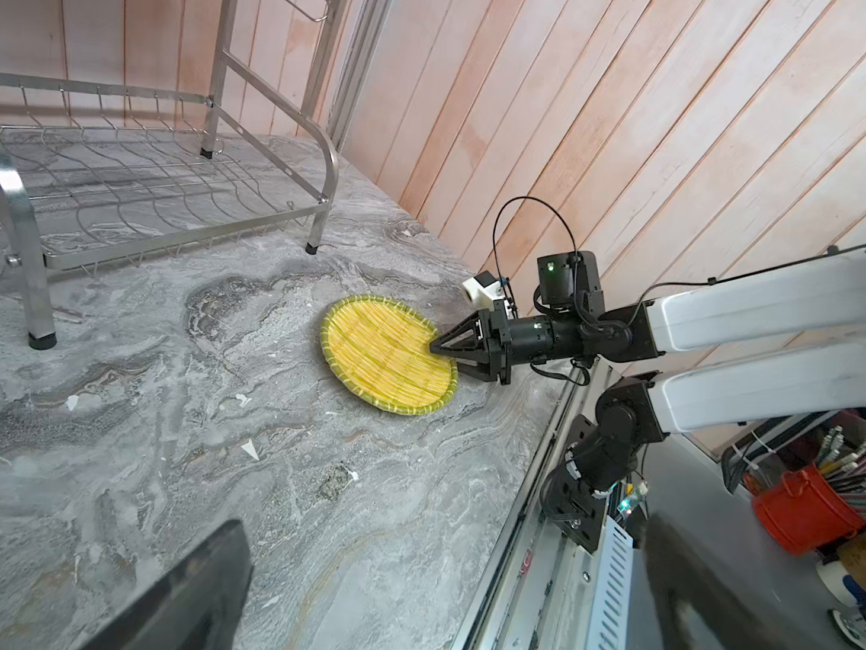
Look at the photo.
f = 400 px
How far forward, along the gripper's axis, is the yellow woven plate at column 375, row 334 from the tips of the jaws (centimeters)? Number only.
36.9

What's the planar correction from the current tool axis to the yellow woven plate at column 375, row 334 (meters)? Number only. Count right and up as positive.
(-0.089, -0.167)

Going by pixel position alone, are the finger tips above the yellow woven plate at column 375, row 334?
no

